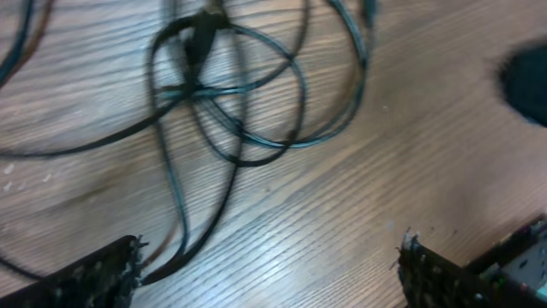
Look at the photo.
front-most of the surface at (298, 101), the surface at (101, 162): The surface at (101, 162).
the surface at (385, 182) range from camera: 274 millimeters.
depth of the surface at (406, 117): 271 millimeters.
